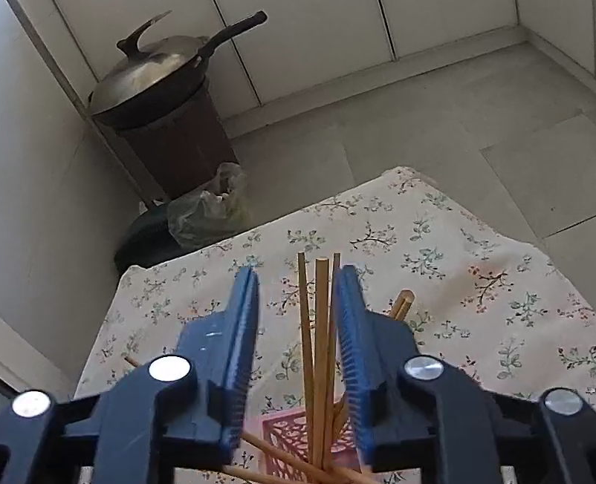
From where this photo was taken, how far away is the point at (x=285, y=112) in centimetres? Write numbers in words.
one hundred twenty-eight centimetres
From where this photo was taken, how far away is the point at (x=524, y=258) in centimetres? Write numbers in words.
forty-five centimetres
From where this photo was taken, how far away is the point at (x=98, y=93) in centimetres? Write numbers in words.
ninety-one centimetres
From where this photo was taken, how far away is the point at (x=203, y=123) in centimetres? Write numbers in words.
one hundred one centimetres
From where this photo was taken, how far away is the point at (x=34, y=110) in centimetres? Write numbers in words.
eighty-three centimetres
